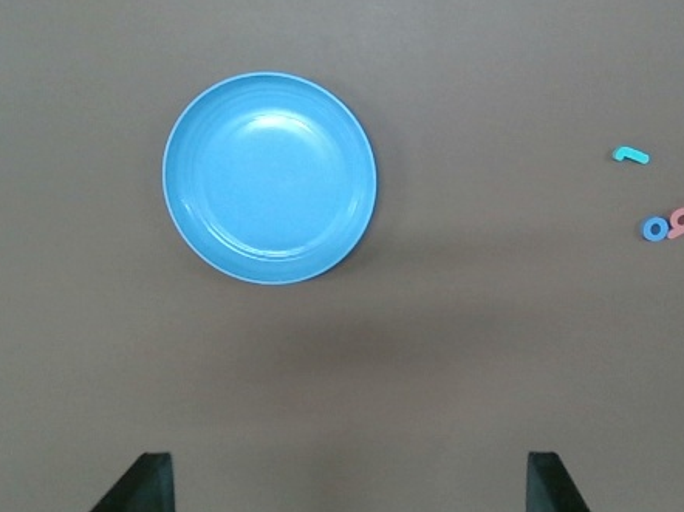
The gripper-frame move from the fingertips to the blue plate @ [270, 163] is 0.104 metres to the left, 0.098 metres up and 0.414 metres forward.
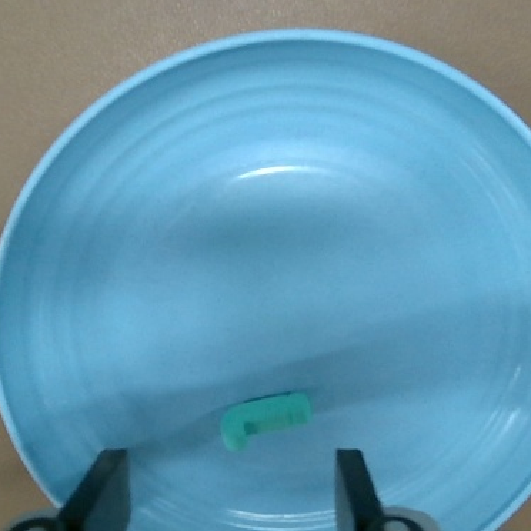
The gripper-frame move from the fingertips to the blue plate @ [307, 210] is 0.024 metres to the right, 0.079 metres up and 0.028 metres forward.
